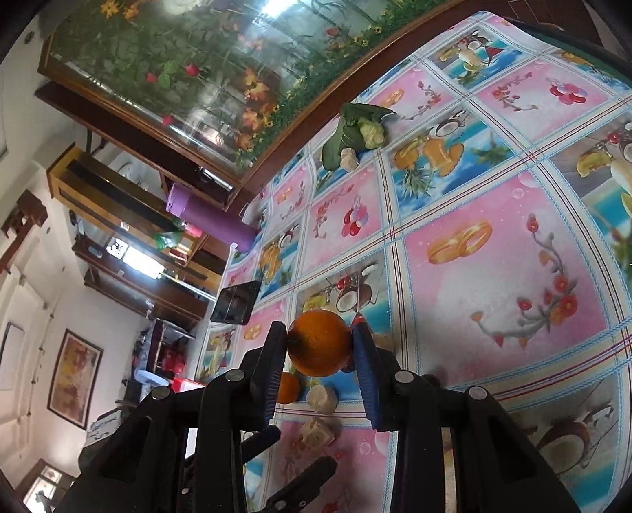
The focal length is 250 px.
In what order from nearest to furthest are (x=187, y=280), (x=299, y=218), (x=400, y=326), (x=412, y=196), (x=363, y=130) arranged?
1. (x=400, y=326)
2. (x=412, y=196)
3. (x=363, y=130)
4. (x=299, y=218)
5. (x=187, y=280)

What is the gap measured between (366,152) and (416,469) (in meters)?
0.36

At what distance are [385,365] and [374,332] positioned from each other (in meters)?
0.10

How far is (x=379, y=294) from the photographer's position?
0.649ft

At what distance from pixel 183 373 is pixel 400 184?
4174 mm

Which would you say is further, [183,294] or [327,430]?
[183,294]

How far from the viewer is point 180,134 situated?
4.157 feet

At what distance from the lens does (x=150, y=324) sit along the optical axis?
416.5cm

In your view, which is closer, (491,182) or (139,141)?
(491,182)

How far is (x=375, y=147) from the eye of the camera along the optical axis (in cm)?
31.5

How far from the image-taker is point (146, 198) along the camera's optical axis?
192.2 cm

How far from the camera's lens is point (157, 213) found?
1.99 m

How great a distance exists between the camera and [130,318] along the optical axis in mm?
3949

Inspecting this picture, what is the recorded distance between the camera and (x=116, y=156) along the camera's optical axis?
3.08 meters

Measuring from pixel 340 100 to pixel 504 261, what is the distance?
112.5 centimetres

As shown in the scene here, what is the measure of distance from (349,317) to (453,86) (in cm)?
32.8

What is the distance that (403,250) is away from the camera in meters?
0.20

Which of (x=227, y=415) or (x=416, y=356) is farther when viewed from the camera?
(x=416, y=356)

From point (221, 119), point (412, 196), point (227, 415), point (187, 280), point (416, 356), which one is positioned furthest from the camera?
point (187, 280)

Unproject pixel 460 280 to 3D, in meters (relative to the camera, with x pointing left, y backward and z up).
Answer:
(-0.096, -0.147, -0.016)

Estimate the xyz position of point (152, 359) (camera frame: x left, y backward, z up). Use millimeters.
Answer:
(2396, -2871, -1484)

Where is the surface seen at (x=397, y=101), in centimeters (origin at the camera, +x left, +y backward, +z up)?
(-12.7, -32.3, 24.4)

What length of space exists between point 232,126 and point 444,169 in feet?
4.48
